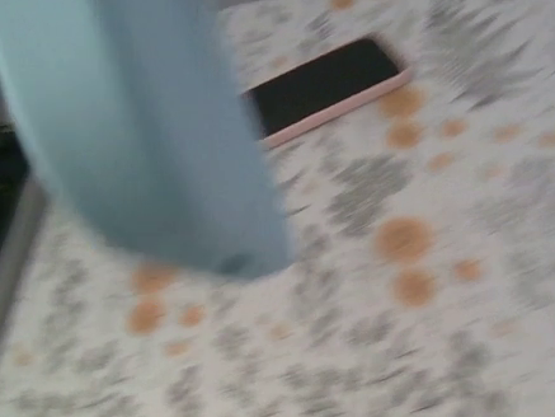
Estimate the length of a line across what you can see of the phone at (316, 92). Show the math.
Actual size ≈ 13.4 cm
Edges: (260, 119), (395, 55)
Size in the image = sqrt((395 - 260)^2 + (119 - 55)^2) = 149 px
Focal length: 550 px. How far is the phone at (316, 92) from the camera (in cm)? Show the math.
Distance from the camera = focal length * actual size / size in the image = 550 * 13.4 / 149 = 49.5 cm
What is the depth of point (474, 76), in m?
0.47
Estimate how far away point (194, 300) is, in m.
0.41
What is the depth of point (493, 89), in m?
0.46
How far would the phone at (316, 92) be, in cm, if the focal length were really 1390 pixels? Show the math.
Distance from the camera = focal length * actual size / size in the image = 1390 * 13.4 / 149 = 125.0 cm
